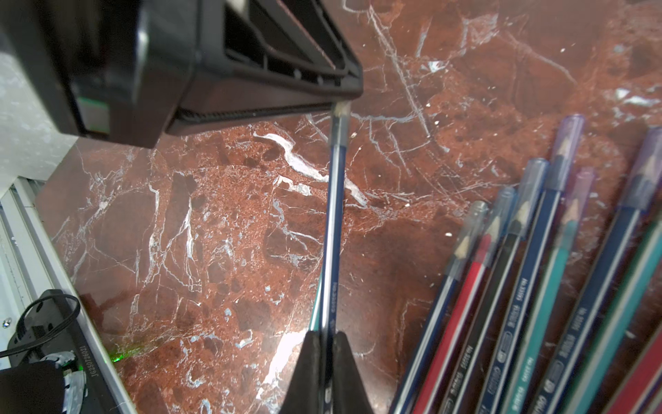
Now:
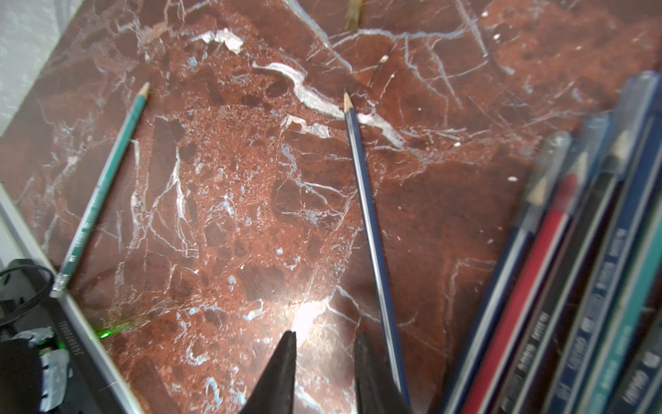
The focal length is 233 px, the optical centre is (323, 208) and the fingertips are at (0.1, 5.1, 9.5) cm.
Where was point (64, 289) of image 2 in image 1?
[87, 317]
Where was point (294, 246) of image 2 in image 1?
[280, 284]
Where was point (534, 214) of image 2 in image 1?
[458, 265]
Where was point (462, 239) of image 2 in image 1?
[411, 283]
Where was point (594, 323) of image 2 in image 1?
[506, 354]
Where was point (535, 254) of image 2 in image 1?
[461, 296]
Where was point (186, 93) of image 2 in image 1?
[199, 154]
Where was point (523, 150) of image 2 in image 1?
[456, 212]
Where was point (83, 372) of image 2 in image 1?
[97, 392]
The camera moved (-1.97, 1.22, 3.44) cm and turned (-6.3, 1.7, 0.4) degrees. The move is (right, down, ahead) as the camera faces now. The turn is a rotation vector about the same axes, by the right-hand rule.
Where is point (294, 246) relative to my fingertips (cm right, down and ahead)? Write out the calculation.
Match in image 1: (280, 284)
Lens distortion: small, but non-square pixels can throw off triangulation
Depth ~ 14.3 cm
Right of the camera = (x - centre x) * depth / focal length = (294 - 323) * 14.3 / 233 = -1.8 cm
Down from the camera = (y - centre y) * depth / focal length = (246 - 208) * 14.3 / 233 = 2.3 cm
Offset = (right, down, depth) - fingertips = (-1.8, 2.3, 14.3) - (0.1, 5.1, 9.5) = (-1.9, -2.8, 4.8) cm
If I closed now, would that point be between the fingertips? no
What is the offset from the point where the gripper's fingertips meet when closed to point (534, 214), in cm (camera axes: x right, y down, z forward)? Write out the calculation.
Match in image 1: (458, 265)
Lens distortion: small
With the camera's turn undone = (458, 265) rotated by (6.3, -1.7, -0.4) degrees = (447, 237)
Shift in x = 447 - 534 = -87 px
Pixels from centre = 447 - 323 = 124 px
Depth = (focal length * move right - pixels from centre * move ahead) / shift = (233 * (-1.97) - 124 * 3.44) / (-87) = (-459.01 - 426.56) / (-87) = -885.57 / (-87) = 10.2 cm
Right of the camera = (x - centre x) * depth / focal length = (534 - 323) * 10.2 / 233 = 9.2 cm
Down from the camera = (y - centre y) * depth / focal length = (214 - 208) * 10.2 / 233 = 0.3 cm
Offset = (right, down, depth) - fingertips = (9.2, 0.3, 10.2) - (0.1, 5.1, 9.5) = (9.1, -4.8, 0.7) cm
If I closed now, would that point be between the fingertips? no
